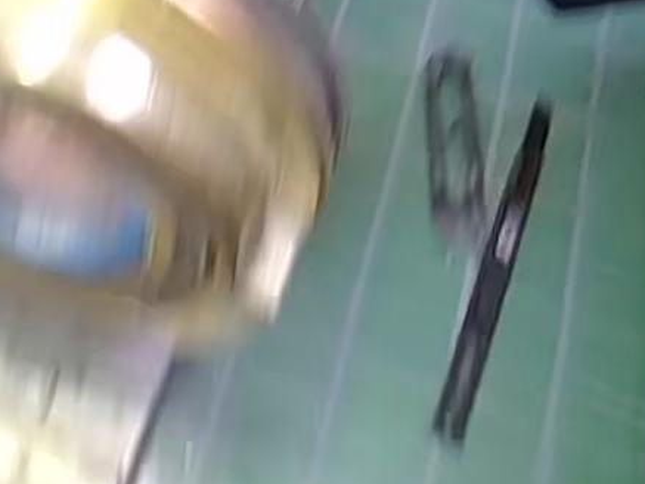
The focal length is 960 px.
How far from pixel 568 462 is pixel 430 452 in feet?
0.162

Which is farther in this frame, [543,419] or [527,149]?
[527,149]

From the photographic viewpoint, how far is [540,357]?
0.383 meters

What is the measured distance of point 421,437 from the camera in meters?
0.351

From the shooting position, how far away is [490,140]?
1.389ft

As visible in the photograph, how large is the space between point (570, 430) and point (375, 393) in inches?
2.78

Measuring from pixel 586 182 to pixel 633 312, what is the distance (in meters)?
0.056

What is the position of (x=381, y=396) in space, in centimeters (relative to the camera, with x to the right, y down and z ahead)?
(1.8, 5.4, 35.4)

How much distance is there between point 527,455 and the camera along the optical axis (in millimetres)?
359

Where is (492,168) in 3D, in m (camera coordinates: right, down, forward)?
(0.066, -0.030, 0.414)

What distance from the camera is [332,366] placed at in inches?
13.88

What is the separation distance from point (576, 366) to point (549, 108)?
0.112m

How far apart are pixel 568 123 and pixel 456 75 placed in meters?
0.049

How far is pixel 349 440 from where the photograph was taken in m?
0.342

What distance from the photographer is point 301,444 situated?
1.106 ft

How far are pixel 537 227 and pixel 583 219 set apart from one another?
19 mm

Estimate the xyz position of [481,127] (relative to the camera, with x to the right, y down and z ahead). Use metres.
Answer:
(0.064, -0.049, 0.431)

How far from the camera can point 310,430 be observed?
0.340 meters

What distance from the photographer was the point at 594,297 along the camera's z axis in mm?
402
